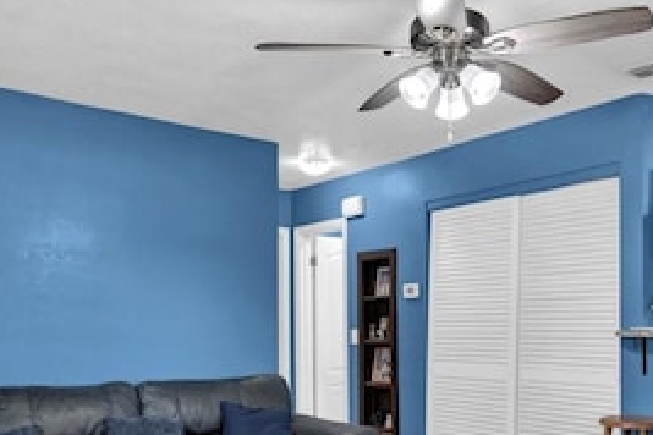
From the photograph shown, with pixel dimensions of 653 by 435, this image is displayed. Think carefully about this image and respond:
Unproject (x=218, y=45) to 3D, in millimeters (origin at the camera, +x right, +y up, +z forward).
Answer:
(-491, 781, 3570)

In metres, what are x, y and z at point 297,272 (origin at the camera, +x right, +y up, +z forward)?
(-0.26, -0.55, 6.75)

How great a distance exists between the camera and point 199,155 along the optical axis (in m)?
4.92

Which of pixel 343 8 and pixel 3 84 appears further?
pixel 3 84

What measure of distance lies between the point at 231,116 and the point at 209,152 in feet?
1.30

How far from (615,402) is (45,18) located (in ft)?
11.6

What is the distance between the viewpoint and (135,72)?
3945mm

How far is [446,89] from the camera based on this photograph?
116 inches

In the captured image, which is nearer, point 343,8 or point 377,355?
point 343,8

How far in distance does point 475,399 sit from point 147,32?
121 inches

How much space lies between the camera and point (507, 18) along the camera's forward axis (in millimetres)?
3184

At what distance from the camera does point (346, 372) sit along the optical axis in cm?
626

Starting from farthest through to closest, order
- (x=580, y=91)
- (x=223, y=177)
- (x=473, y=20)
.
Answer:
(x=223, y=177)
(x=580, y=91)
(x=473, y=20)

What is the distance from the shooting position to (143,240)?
15.1 ft

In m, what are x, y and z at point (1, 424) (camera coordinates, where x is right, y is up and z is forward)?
(-1.63, -1.05, 3.58)

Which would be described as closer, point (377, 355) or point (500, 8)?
point (500, 8)

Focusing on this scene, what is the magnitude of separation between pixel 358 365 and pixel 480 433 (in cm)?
151

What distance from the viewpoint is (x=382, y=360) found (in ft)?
19.3

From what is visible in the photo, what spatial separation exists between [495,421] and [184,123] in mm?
2847

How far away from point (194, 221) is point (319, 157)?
3.69 ft

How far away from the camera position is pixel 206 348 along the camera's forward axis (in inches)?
187

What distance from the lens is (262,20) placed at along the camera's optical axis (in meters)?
3.27

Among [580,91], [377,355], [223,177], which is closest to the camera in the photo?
[580,91]
